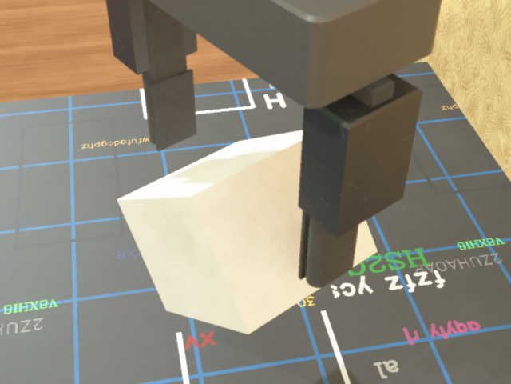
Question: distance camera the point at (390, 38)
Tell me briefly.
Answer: Around 198 millimeters.

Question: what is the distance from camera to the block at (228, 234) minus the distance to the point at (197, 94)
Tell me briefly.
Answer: I'd say -261 millimeters.

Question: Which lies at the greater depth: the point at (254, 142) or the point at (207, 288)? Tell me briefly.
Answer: The point at (254, 142) is further.

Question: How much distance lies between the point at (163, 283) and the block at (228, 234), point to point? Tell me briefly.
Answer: My estimate is 68 millimeters.

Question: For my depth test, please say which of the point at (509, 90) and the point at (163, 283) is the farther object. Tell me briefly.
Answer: The point at (509, 90) sits farther back.

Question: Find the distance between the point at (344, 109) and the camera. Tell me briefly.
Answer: 207 millimeters or so.

